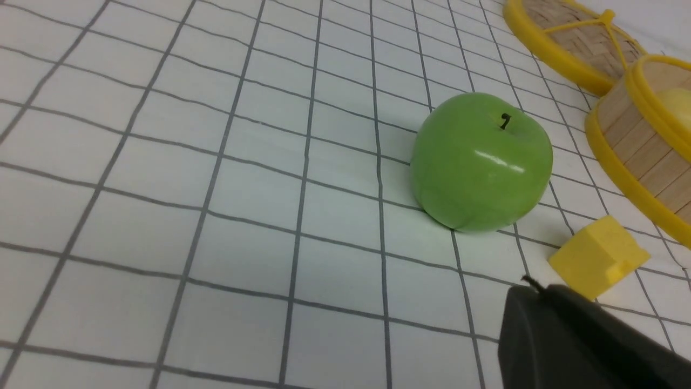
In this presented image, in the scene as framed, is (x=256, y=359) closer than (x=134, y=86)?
Yes

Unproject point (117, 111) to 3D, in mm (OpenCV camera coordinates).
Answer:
(-119, -46, 254)

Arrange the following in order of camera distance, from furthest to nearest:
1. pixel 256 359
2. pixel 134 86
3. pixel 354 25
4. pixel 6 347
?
pixel 354 25, pixel 134 86, pixel 256 359, pixel 6 347

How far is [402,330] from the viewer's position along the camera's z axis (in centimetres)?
23.0

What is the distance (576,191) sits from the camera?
0.375m

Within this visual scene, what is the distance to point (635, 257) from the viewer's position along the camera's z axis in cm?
28.5

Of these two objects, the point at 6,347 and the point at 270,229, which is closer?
the point at 6,347

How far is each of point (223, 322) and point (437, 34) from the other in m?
0.366

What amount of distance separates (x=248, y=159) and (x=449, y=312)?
13.4 centimetres

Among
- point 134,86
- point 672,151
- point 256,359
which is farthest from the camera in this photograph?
point 672,151

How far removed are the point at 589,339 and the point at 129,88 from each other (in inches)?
10.10

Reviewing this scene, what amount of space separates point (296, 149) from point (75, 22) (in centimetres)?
14.8

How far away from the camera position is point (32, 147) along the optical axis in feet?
0.723

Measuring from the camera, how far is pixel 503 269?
0.938 feet

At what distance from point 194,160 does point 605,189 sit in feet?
1.045

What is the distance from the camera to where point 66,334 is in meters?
0.174

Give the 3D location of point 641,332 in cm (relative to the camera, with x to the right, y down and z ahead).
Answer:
(17.6, 7.9, 29.3)

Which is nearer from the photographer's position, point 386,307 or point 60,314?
point 60,314

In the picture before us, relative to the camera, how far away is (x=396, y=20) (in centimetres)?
45.5

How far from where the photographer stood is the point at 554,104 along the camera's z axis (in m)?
0.464

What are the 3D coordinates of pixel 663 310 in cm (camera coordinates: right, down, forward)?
(20.3, 7.1, 31.5)

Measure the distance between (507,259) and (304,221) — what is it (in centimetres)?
12.7

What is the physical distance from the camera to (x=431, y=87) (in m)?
0.398
